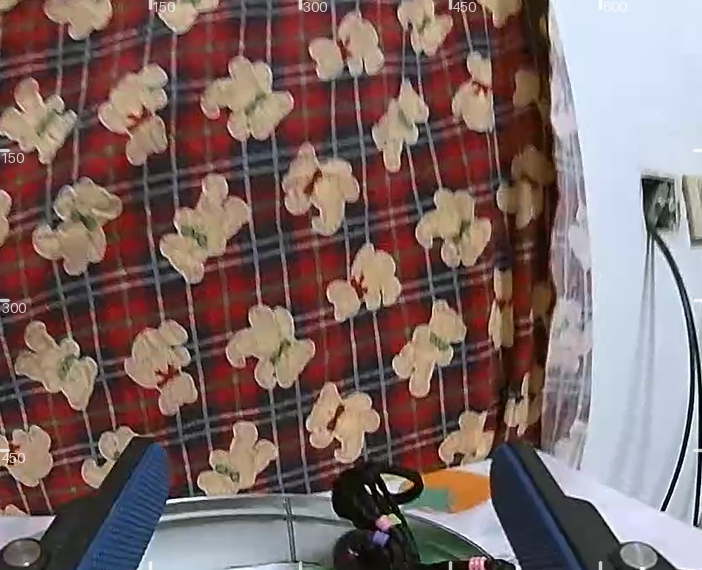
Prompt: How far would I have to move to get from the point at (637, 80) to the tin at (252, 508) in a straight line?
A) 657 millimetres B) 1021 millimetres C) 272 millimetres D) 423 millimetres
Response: A

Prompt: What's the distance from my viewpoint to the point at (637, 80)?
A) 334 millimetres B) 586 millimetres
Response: B

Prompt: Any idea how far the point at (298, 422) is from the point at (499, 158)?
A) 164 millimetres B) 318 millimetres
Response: B

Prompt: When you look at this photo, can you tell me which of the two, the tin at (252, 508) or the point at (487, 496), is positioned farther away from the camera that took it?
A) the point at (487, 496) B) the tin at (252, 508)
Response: A

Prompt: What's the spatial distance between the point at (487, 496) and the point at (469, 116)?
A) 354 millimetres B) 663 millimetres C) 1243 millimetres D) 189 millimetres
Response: A

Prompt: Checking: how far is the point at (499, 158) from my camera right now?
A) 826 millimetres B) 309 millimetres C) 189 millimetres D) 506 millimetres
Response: D

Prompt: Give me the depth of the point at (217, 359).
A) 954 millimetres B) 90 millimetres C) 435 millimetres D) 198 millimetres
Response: C

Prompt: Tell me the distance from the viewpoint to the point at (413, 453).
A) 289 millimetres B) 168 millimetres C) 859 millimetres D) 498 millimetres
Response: D

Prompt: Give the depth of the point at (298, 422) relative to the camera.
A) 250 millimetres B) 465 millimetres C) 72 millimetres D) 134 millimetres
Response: B

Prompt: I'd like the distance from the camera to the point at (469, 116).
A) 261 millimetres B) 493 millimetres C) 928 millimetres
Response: B

